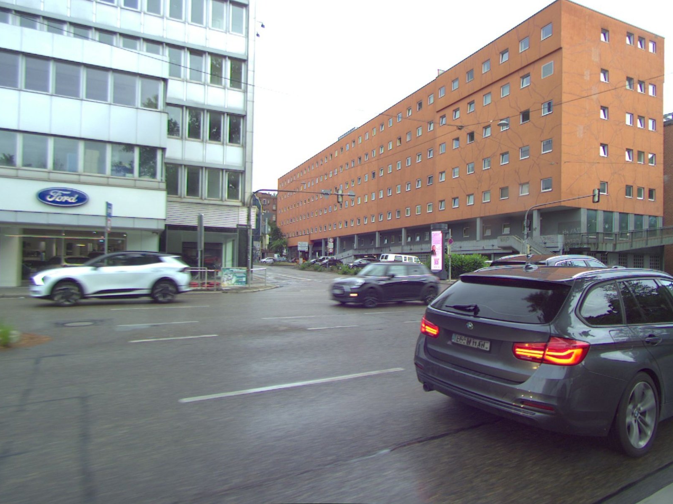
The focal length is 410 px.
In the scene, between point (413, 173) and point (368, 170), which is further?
point (368, 170)

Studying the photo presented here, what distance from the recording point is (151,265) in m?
13.0

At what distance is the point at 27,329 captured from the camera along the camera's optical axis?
7.14m

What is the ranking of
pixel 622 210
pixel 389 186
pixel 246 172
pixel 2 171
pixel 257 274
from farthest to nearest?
pixel 389 186
pixel 622 210
pixel 257 274
pixel 246 172
pixel 2 171

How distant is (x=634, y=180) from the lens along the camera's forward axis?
159 ft

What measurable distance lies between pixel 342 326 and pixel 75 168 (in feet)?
58.7

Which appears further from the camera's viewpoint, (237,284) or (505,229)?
(505,229)

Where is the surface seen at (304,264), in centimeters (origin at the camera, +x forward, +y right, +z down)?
(6125, -475, 180)

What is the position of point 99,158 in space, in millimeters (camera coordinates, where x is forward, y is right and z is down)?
(23235, -13498, -5123)

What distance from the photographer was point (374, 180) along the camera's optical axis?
76677mm

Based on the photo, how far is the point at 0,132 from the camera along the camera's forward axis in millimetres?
19656

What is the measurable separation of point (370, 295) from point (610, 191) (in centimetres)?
4479

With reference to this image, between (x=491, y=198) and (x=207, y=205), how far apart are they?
1467 inches

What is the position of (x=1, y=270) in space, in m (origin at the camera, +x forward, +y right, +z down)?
(21.16, -17.56, 0.95)

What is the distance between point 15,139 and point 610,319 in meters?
23.5

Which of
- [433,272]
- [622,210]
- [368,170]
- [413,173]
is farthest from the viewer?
[368,170]

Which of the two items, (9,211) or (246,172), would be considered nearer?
(9,211)

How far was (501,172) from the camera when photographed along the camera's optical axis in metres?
49.8

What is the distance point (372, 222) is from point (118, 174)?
194ft

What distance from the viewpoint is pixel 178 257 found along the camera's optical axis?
13.4 metres

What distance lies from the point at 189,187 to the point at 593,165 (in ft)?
137

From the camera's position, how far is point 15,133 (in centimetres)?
1876

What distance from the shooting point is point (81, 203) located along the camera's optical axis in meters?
19.6
